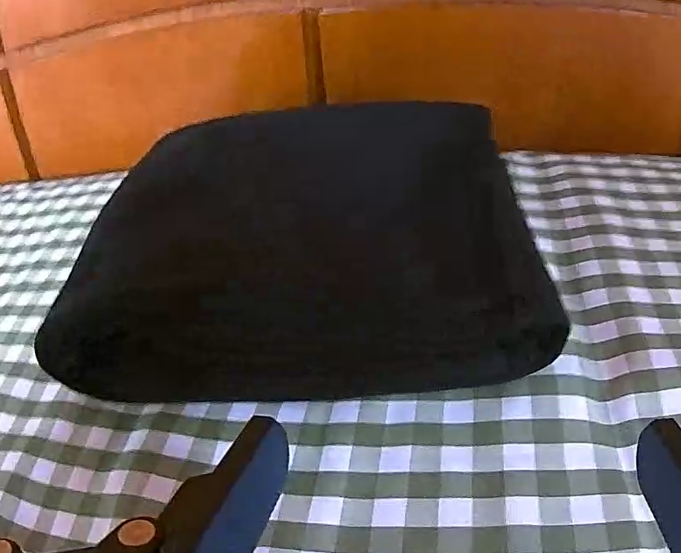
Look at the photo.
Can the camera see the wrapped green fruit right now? no
Find a wooden headboard. Give the pixel, then the depth in centimeters. If something is missing from the image, reply "absent". <510, 67>, 47.2 centimeters
